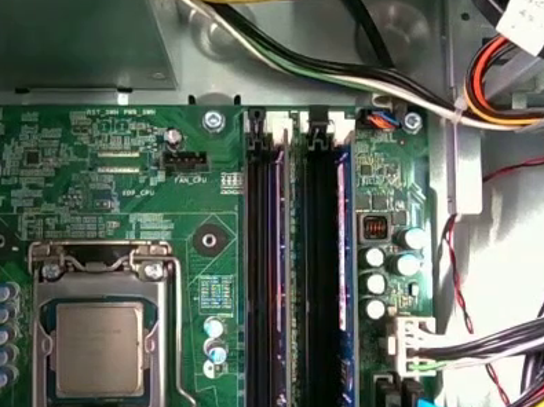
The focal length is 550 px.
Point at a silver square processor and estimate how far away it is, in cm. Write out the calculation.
Location: (98, 336)
Edges: (98, 303), (98, 396)
Size in the image = 396 − 303 = 93 px
Real size ≈ 3.2 cm
Distance = focal length × real size / size in the image = 550 × 3.2 / 93 = 18.9 cm
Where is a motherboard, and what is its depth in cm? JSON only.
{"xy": [80, 301], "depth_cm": 18.8}
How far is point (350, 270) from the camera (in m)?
0.18
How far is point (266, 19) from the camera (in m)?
0.21
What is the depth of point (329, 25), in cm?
21.2
